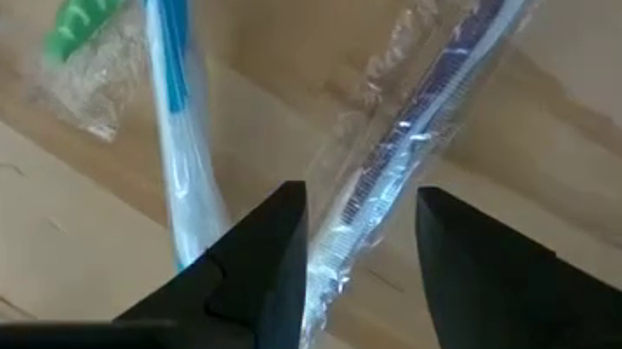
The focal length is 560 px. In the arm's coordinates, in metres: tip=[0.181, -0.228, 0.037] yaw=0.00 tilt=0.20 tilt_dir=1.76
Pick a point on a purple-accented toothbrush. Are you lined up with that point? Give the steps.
Purple-accented toothbrush: pixel (419, 113)
Going straight down, the gripper lands at: (357, 169)
Error right in the image ≈ 0.014 m
Error up in the image ≈ 0.014 m
Image right, in the arm's axes = (cos(yaw), sin(yaw)) = (cos(0.00), sin(0.00)) = (1.000, 0.000)
Image up, in the arm's axes = (-sin(yaw), cos(yaw)) = (0.000, 1.000)
Move = error right * image right + error up * image up = 0.014 * (1.000, 0.000) + 0.014 * (0.000, 1.000) = (0.014, 0.014) m
New position = tip + move = (0.181, -0.228) + (0.014, 0.014) = (0.195, -0.214) m
Distance to move = sqrt(0.014^2 + 0.014^2) = 0.01980 m
Lined up (within 0.02 m)? 0.01980 < 0.02, so yes
